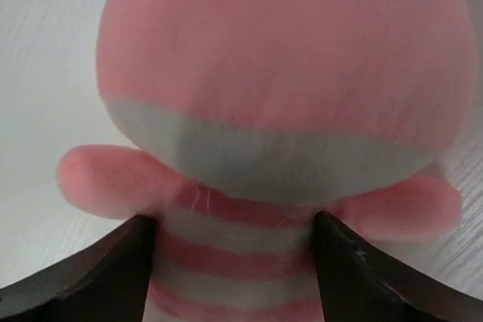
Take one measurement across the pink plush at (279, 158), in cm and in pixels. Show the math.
Physical size ~ 11.5 cm
Opposite edges: (63, 158), (434, 158)
Size in pixels = 434 - 63 = 371 px
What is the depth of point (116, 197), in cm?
13.2
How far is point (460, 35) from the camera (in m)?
0.117
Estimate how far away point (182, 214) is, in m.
0.131
